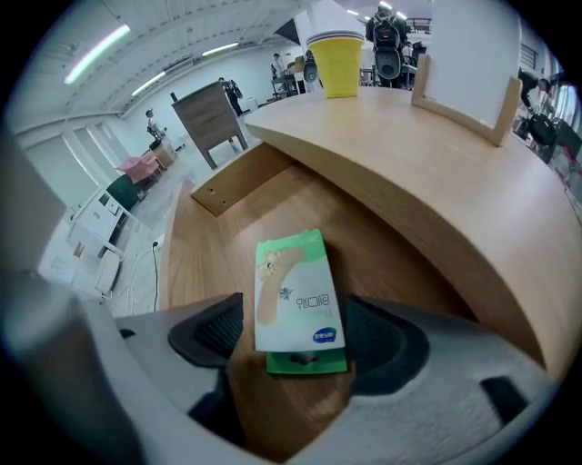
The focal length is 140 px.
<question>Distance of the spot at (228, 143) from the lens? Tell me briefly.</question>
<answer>It's roughly 1.74m from the lens.</answer>
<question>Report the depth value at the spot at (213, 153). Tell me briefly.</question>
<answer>1.69m from the camera.</answer>
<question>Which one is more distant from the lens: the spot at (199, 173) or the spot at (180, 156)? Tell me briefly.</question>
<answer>Looks like the spot at (180, 156).</answer>
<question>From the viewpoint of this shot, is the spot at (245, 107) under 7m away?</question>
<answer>Yes.</answer>
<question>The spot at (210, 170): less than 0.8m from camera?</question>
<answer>No.</answer>
